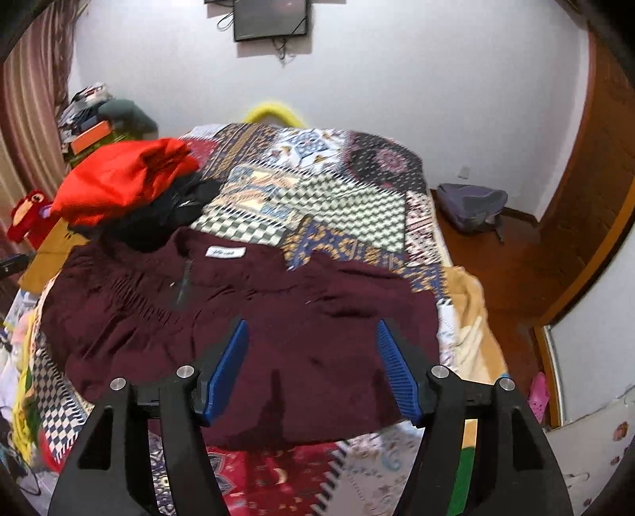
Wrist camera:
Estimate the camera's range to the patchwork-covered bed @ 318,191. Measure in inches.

19.7 inches.

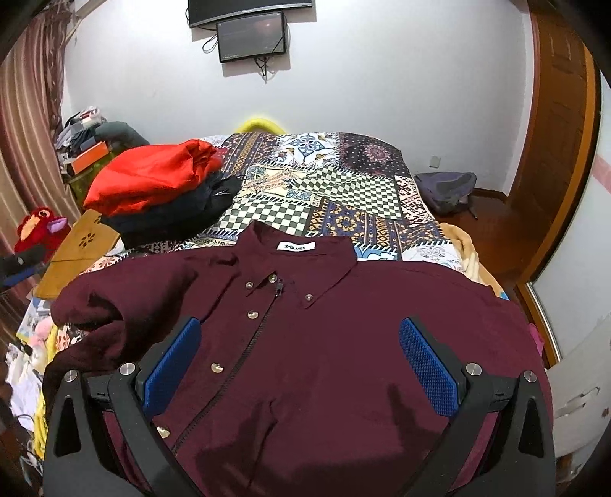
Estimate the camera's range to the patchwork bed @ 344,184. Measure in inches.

22.5 inches.

